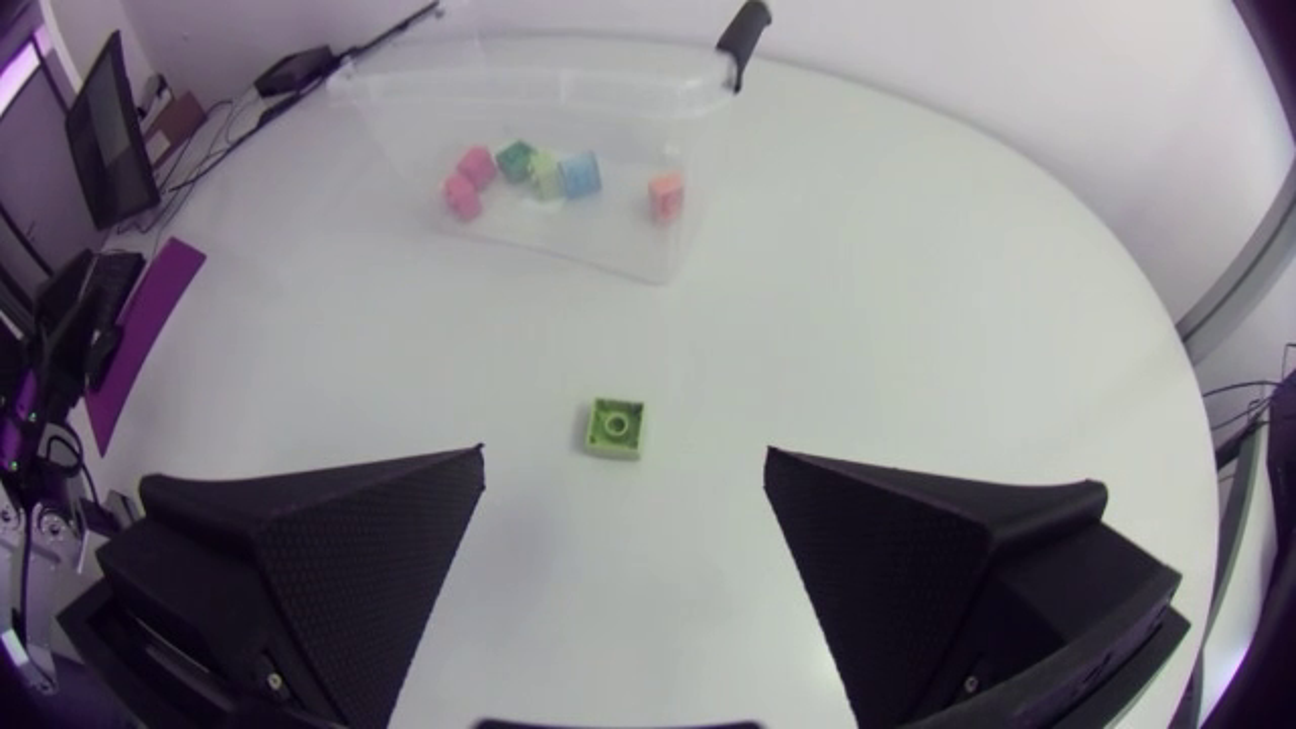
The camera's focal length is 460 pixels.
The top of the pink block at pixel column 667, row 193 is 110 mm above the table.
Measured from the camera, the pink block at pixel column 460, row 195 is 335 mm away.
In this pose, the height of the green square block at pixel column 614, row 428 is 21 mm.
